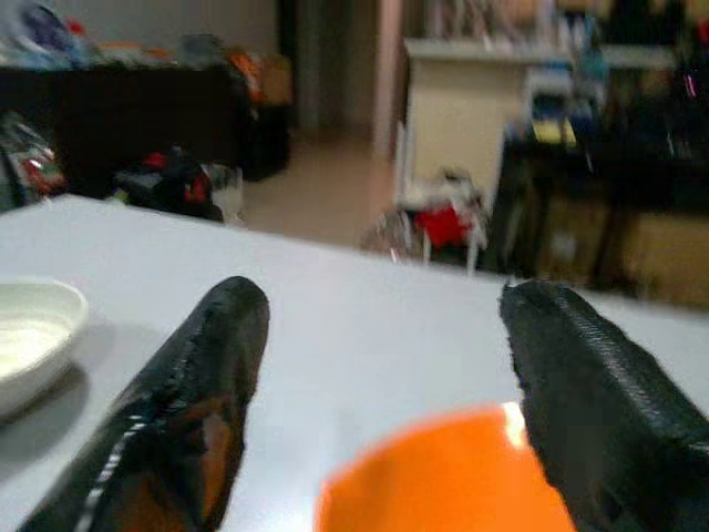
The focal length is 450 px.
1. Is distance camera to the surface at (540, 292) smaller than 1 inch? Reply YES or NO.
NO.
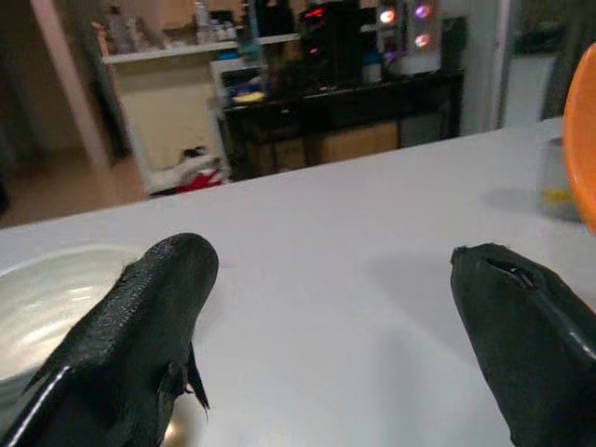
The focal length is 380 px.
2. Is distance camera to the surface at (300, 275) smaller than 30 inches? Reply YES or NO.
YES.
